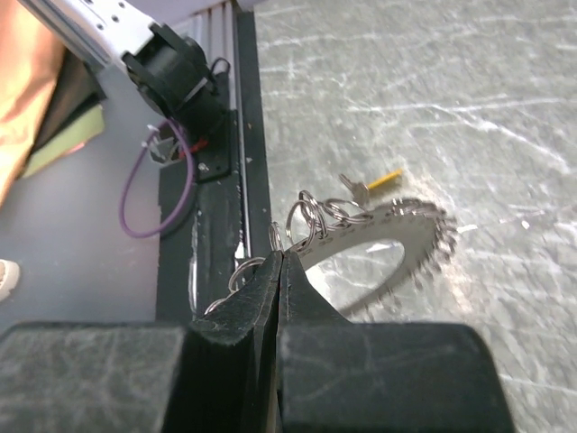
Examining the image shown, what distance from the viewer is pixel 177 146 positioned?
526 mm

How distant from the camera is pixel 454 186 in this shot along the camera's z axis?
1.225 feet

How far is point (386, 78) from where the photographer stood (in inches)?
18.34

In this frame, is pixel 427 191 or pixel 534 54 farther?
pixel 534 54

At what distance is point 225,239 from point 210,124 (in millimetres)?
169

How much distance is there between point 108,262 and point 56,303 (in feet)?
0.30

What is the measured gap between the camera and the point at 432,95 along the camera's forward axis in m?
0.43

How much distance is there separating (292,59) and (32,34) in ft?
1.83

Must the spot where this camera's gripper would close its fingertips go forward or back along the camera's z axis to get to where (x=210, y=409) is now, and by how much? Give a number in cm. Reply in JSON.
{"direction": "back", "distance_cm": 10.6}

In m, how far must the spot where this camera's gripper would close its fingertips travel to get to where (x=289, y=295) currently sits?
0.06

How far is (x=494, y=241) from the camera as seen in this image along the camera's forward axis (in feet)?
1.11

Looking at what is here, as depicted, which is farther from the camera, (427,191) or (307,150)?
(307,150)

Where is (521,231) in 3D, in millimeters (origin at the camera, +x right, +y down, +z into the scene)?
(215, 16, 334)

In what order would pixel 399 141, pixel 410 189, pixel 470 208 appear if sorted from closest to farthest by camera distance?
pixel 470 208 → pixel 410 189 → pixel 399 141

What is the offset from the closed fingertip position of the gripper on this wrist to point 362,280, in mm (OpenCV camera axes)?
(75, 48, 214)

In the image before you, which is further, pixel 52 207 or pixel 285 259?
pixel 52 207

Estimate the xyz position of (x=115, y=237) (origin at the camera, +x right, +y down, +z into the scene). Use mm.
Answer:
(-252, 32, 496)

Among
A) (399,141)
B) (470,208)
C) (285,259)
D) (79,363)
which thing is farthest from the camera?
(399,141)

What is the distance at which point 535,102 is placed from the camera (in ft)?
1.26

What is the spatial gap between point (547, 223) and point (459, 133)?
13.2 centimetres

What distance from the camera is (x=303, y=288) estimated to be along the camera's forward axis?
0.330ft

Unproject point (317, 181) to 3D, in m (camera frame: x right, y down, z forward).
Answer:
(0.027, -0.040, 0.431)

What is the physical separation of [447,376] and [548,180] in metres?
0.40

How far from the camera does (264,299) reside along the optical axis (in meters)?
0.09

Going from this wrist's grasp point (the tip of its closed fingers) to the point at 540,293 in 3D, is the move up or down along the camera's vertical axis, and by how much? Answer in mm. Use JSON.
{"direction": "down", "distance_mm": 51}

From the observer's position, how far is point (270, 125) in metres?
0.50

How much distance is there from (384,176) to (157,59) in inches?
11.33
